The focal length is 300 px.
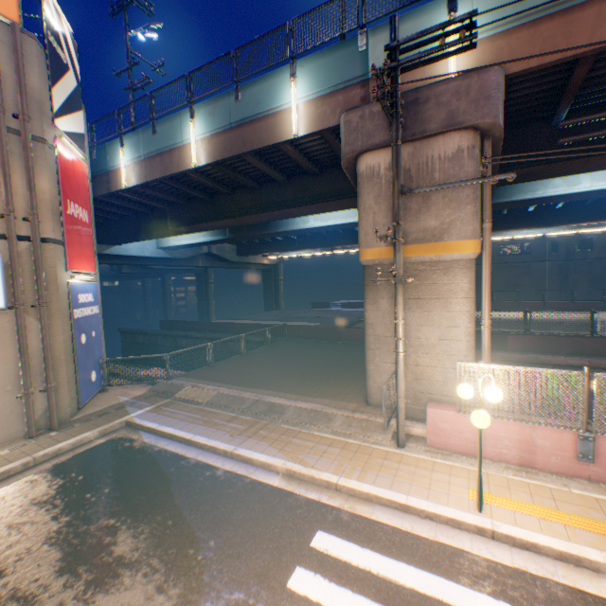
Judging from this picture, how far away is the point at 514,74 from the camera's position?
784 cm

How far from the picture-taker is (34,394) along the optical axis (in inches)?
345

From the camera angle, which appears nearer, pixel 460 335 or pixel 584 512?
pixel 584 512

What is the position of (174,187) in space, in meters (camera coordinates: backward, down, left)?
(-15.49, -5.93, 6.56)

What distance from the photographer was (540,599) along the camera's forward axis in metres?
4.07

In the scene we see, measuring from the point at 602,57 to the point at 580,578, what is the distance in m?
11.3

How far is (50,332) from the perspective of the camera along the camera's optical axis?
9.07m

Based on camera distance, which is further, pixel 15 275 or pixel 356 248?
pixel 356 248

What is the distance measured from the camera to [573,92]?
8.54 m

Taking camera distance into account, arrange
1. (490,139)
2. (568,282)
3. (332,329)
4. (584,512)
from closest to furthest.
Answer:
(584,512) < (490,139) < (332,329) < (568,282)

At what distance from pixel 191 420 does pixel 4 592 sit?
5082 millimetres

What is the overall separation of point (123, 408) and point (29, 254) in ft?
18.6

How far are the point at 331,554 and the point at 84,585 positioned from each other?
12.2ft

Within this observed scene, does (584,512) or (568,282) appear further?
(568,282)

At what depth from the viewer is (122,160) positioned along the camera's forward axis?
1537 centimetres

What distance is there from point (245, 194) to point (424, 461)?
14.6 meters

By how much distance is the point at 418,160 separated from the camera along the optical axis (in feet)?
27.3

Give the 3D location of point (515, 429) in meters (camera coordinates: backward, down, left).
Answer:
(-6.52, 2.72, -4.58)

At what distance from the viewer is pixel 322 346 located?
61.5 feet

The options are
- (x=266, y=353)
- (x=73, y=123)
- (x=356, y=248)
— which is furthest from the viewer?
(x=356, y=248)

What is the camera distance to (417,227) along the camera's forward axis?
27.8ft

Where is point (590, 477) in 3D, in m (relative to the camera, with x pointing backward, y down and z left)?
(-5.99, 3.45, -5.68)

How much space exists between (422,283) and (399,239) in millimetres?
2110
